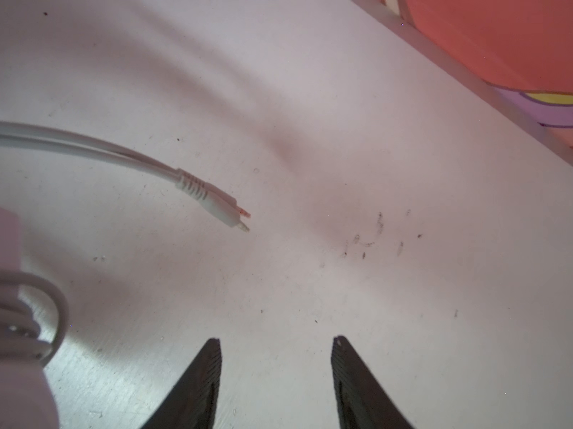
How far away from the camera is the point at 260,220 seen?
0.654 feet

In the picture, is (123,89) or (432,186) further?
(432,186)

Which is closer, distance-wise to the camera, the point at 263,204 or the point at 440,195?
the point at 263,204

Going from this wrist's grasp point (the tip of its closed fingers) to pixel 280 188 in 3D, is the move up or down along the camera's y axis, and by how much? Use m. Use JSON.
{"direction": "up", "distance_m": 0.071}

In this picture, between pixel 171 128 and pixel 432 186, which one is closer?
pixel 171 128

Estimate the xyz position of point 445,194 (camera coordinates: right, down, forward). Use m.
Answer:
(0.146, -0.017, 0.227)

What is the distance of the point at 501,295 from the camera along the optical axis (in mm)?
228

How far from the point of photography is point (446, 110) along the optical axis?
234 millimetres

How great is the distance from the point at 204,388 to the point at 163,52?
0.231 m

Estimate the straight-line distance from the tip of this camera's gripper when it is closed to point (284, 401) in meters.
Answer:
0.131

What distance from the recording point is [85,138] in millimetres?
183

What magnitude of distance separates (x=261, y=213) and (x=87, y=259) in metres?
0.136

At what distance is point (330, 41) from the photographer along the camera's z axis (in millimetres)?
221

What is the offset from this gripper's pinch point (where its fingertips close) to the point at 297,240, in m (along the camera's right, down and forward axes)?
(0.014, -0.030, 0.108)

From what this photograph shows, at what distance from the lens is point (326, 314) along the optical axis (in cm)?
20.2

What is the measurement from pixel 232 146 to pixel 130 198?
8.9 centimetres

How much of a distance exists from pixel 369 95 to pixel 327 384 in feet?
0.777

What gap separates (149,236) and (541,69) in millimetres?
378

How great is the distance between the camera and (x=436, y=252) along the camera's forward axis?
8.71 inches

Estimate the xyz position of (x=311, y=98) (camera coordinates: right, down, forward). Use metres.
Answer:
(0.021, -0.096, 0.214)

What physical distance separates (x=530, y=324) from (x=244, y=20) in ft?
1.196

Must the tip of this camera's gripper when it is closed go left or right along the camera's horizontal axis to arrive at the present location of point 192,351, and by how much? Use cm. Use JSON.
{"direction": "left", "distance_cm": 6.8}

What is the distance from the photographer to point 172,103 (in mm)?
195

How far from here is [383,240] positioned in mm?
214

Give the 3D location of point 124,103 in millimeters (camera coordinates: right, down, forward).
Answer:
(-132, -85, 189)
